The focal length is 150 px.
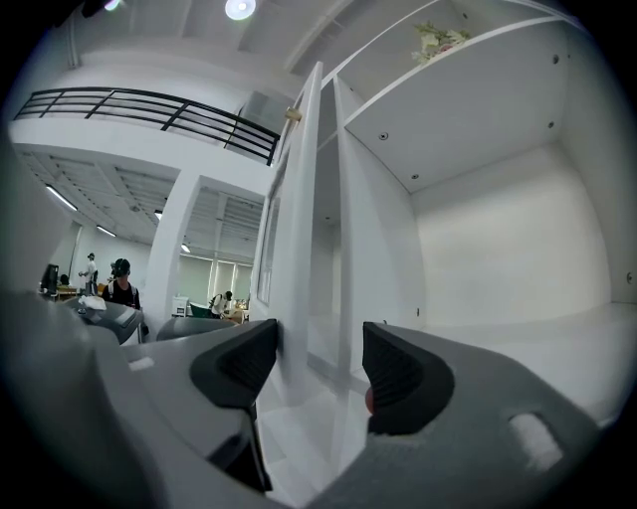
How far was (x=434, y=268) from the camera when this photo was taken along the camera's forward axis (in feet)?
0.84

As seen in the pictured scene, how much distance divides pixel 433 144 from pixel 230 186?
5.704 feet

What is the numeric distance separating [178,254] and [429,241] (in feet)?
5.66

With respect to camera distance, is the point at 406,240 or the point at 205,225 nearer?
the point at 406,240

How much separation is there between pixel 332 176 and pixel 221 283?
6.22 metres

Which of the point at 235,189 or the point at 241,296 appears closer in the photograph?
the point at 235,189

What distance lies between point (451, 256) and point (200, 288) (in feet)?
21.03

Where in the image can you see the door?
(300, 239)

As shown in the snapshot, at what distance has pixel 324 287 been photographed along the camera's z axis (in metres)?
0.46

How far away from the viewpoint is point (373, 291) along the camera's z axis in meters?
0.14

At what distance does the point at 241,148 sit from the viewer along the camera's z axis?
5.460 feet

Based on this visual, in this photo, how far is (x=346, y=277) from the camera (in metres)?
0.13

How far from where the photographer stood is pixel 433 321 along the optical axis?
0.773 ft

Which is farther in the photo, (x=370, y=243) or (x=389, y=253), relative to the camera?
(x=389, y=253)

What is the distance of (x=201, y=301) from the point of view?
4.51m

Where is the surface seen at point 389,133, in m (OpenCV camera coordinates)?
(0.108, -0.178, 0.182)

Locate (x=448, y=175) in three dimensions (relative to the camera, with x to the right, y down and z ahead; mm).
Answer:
(267, -155, 234)

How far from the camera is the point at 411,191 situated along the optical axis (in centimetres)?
30.4
